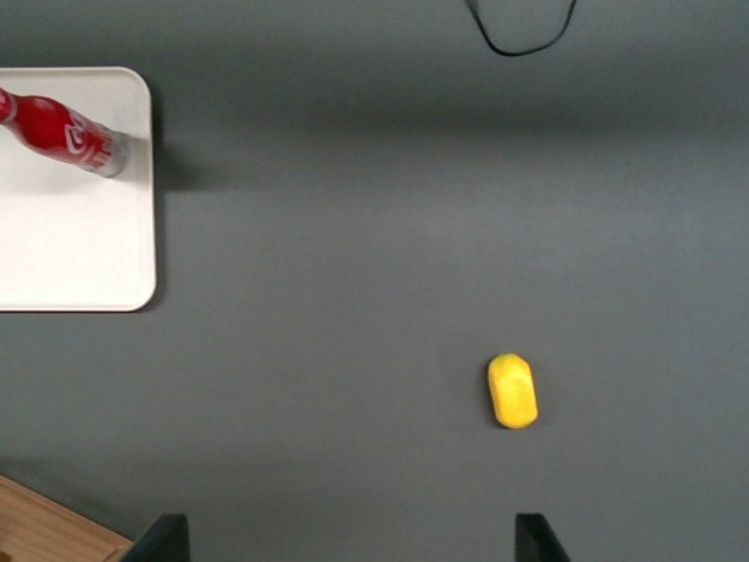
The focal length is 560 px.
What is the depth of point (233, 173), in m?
0.611
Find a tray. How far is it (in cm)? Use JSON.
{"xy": [20, 232], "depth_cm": 62.3}
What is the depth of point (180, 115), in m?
0.608
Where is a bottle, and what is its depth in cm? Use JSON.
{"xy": [43, 124], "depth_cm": 48.3}
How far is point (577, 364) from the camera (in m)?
0.619
